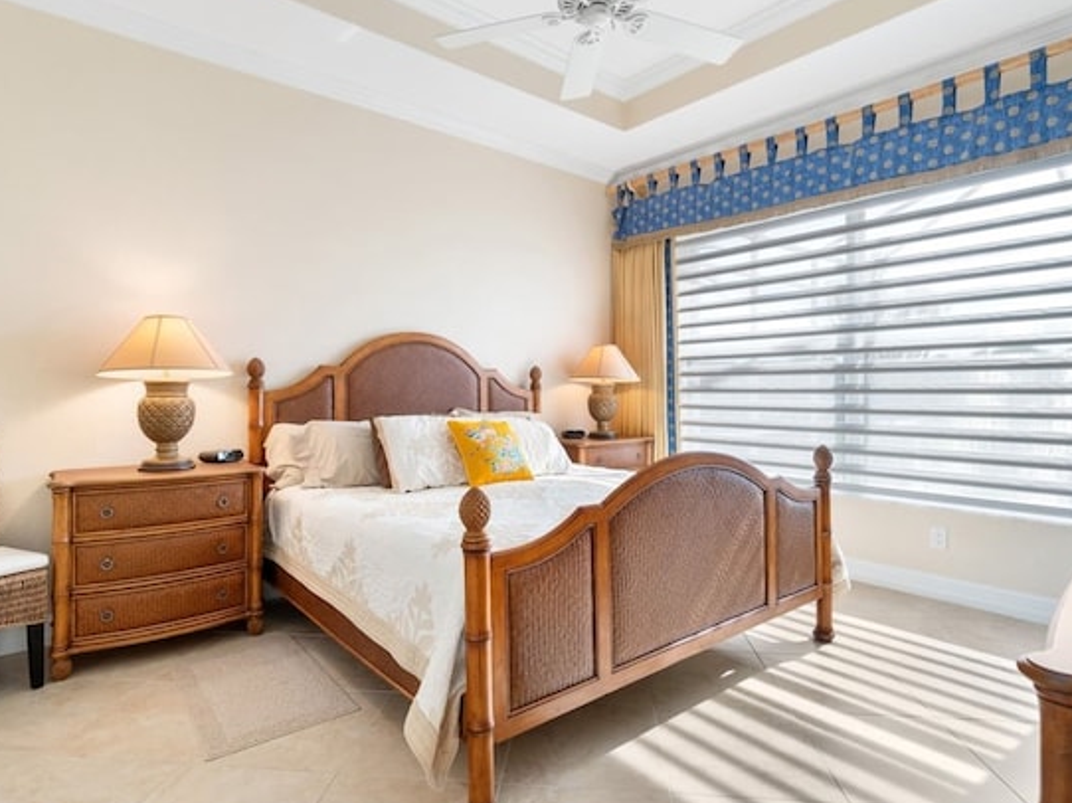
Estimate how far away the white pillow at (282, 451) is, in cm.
311.1
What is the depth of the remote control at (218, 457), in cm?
297.1
